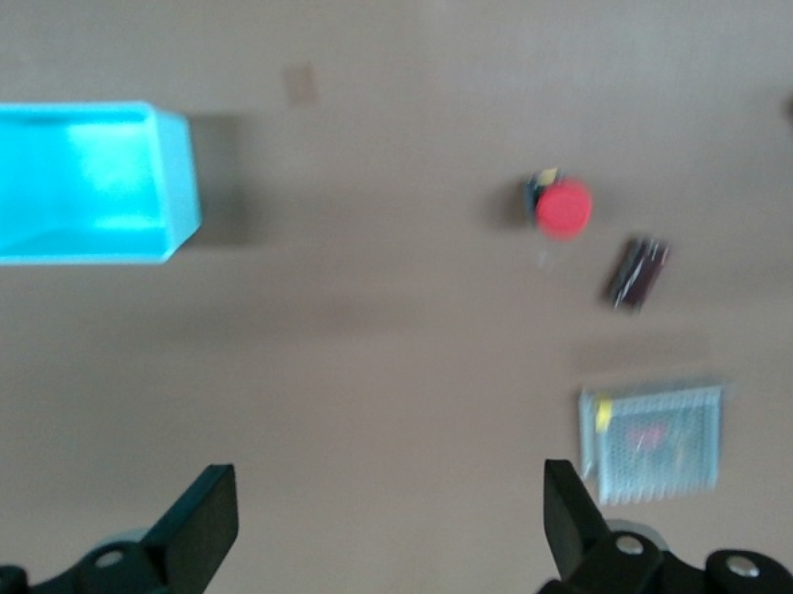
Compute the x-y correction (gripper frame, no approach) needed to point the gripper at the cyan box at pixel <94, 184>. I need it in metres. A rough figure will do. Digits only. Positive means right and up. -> [-0.26, 0.12]
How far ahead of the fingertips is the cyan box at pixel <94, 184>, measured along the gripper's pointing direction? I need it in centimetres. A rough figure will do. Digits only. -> 27
